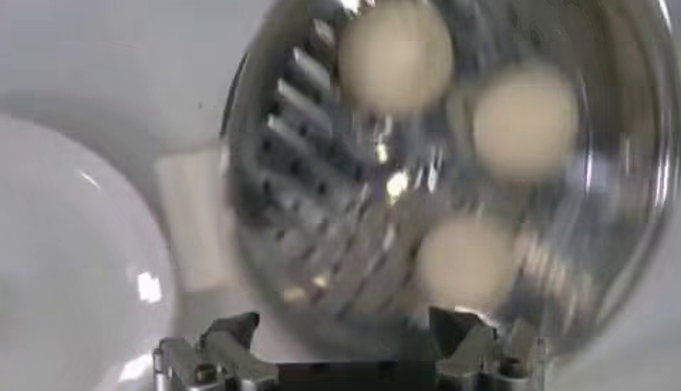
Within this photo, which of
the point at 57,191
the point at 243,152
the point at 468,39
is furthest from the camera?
the point at 57,191

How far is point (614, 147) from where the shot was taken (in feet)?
1.156

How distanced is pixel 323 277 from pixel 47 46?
1.031ft

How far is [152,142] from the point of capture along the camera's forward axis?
1.441ft

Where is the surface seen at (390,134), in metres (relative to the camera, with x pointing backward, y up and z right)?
(-0.337, 0.043, 0.035)

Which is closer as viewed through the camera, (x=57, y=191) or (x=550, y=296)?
(x=550, y=296)

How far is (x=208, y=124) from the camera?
44.9 cm

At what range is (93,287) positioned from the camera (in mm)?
440

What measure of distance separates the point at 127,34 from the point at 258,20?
11.8 centimetres

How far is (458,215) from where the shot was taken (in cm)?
34.9

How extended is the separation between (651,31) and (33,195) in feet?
1.621

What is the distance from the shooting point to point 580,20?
34.0 cm

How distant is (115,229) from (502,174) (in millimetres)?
342

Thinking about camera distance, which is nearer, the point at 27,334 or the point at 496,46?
the point at 496,46

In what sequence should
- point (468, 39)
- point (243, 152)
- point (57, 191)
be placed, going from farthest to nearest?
point (57, 191) → point (468, 39) → point (243, 152)

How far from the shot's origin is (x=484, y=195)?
0.356 metres

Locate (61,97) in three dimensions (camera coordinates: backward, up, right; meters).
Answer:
(-0.416, 0.087, -0.247)

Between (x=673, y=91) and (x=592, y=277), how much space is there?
134 millimetres

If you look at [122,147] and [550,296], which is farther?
[122,147]

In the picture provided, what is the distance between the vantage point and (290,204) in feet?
1.089

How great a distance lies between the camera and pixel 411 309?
0.355 m

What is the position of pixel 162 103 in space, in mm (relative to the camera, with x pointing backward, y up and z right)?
(-437, 85, -165)

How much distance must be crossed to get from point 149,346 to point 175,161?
26.8 centimetres
